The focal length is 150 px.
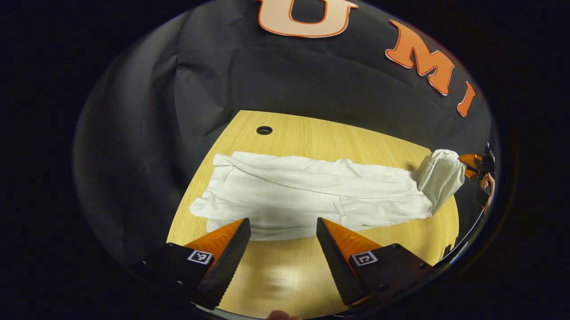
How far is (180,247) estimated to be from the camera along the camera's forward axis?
0.06 metres

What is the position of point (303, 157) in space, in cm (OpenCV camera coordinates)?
(5.4, -1.6, 40.0)

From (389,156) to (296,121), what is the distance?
0.43 metres

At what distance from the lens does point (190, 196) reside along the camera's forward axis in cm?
27.1

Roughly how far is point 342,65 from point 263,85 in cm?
30.8

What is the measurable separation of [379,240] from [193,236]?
1.316ft

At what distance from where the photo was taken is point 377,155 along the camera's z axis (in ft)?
1.52

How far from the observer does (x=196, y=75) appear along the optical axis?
337mm

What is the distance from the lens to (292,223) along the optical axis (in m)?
0.26

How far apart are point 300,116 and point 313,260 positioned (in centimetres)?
59.8

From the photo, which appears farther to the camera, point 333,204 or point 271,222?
point 333,204

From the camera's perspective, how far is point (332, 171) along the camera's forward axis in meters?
0.37

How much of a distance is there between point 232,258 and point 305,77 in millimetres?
567

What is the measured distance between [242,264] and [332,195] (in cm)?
25.8

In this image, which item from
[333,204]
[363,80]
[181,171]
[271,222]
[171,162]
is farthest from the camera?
[181,171]

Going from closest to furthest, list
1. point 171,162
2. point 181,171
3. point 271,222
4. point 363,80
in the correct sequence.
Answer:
point 271,222, point 363,80, point 171,162, point 181,171

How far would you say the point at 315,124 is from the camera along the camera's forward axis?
22.44 inches

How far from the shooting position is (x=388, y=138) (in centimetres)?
58.4

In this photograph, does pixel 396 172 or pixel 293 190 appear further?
pixel 396 172

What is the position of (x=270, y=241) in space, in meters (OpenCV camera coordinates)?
(-0.028, 0.168, 0.230)

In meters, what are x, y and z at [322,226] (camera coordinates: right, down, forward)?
(0.038, 0.073, 0.128)

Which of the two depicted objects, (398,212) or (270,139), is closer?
(398,212)

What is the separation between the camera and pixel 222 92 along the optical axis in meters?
0.44
